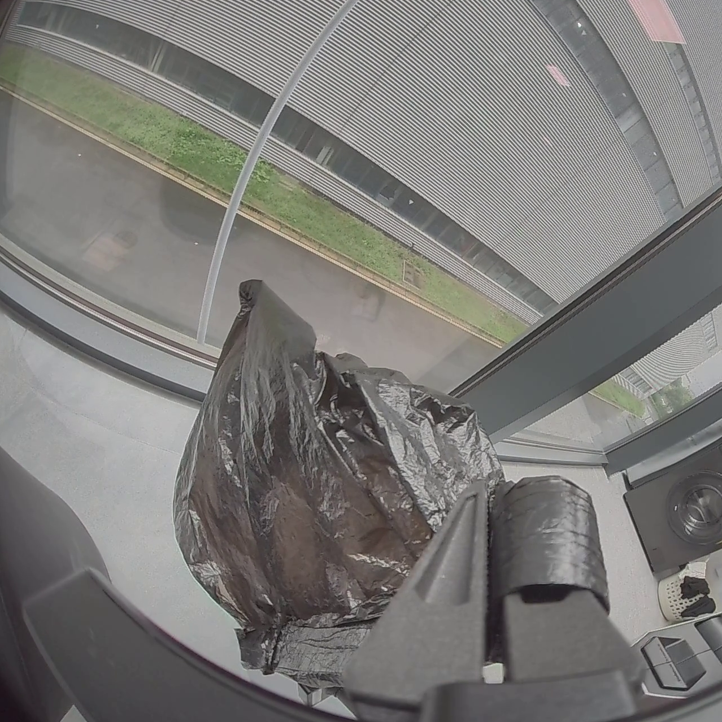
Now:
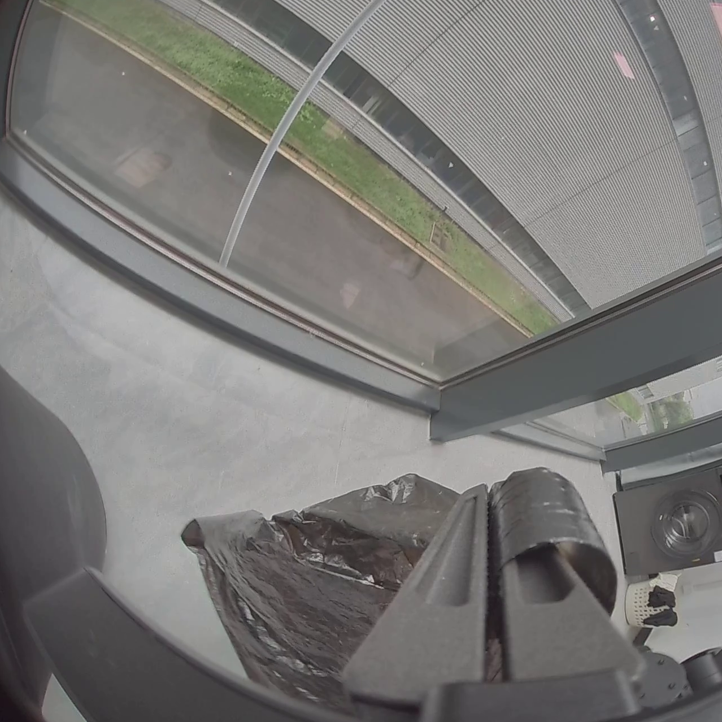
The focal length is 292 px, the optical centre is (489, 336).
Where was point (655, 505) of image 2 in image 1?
[667, 497]
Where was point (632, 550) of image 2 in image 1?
[654, 546]
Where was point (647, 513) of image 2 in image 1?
[661, 506]
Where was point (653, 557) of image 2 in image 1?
[676, 548]
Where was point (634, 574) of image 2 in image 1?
[663, 569]
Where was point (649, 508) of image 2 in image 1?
[662, 500]
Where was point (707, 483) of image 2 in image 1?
[713, 463]
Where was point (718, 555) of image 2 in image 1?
out of view
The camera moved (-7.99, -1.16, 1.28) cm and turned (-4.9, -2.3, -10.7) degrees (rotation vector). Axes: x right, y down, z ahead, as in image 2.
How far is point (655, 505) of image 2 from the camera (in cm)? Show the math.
In image 1: (667, 497)
Lens distortion: too large to triangulate
Depth ≈ 156.3 cm
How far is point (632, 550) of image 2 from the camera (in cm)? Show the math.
In image 1: (654, 546)
Lens distortion: too large to triangulate
Depth ≈ 151.3 cm
